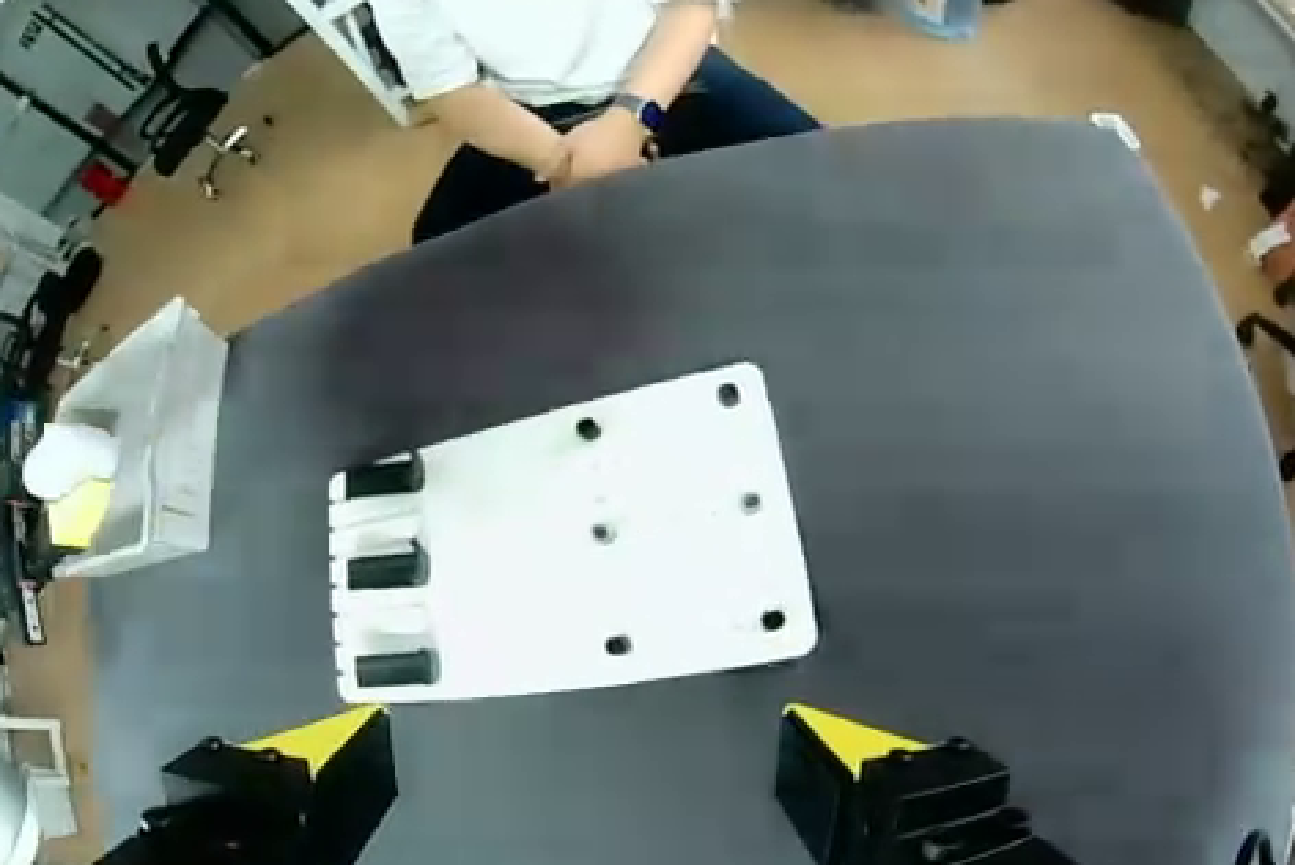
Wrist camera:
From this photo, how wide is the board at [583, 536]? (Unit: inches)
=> Best guess: 6.3 inches.
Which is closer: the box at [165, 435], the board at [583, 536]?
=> The board is closer to the camera.
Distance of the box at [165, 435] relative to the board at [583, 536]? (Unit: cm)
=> It comes to 38.4 centimeters.
